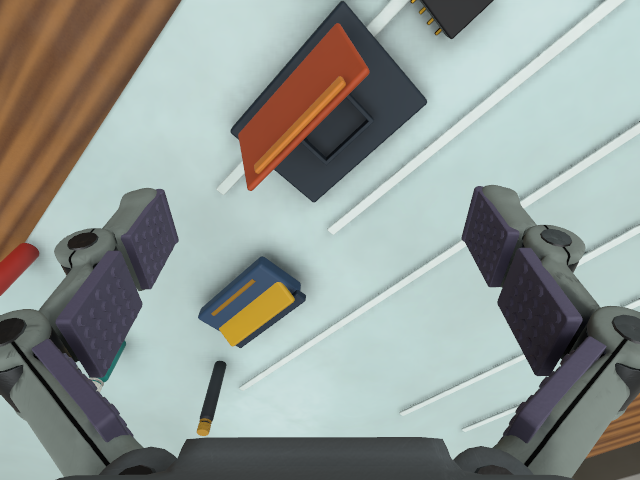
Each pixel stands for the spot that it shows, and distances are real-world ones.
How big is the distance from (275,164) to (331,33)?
116 mm

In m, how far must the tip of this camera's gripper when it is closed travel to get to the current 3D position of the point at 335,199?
0.314

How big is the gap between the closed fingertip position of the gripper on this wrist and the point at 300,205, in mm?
320

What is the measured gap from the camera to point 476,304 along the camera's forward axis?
1.806 ft

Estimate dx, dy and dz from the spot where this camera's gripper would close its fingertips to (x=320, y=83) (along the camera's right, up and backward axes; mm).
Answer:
(1, 111, -158)

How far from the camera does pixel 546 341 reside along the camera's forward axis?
9.2 cm

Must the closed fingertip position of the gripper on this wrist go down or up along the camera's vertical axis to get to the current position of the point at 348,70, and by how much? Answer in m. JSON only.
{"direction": "up", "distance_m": 0.113}

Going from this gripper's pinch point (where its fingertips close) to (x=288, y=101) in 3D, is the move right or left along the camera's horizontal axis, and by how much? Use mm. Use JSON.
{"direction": "left", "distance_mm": 26}

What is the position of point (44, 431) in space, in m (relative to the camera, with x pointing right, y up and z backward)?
(-0.052, -0.036, -0.073)

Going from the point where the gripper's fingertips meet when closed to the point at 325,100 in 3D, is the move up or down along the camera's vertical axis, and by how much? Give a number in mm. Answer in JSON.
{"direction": "up", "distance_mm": 91}

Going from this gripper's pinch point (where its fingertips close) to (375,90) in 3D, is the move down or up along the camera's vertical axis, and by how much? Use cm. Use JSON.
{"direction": "up", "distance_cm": 13.1}

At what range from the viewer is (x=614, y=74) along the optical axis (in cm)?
36.5

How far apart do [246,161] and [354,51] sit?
0.127 m

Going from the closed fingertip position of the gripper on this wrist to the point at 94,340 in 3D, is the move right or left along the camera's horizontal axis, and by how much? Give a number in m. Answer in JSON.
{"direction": "left", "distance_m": 0.055}

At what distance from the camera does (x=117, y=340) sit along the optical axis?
0.105 m

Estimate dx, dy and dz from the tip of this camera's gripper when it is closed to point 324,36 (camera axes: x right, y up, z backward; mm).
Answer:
(4, 159, -179)

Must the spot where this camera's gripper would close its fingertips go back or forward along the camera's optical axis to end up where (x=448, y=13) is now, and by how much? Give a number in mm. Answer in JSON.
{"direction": "forward", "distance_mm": 176}

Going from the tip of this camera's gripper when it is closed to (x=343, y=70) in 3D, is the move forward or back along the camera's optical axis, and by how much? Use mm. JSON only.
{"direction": "forward", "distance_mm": 143}

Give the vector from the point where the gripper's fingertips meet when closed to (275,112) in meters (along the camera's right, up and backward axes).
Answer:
(-0.038, 0.100, -0.193)

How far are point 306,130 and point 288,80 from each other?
0.074 m
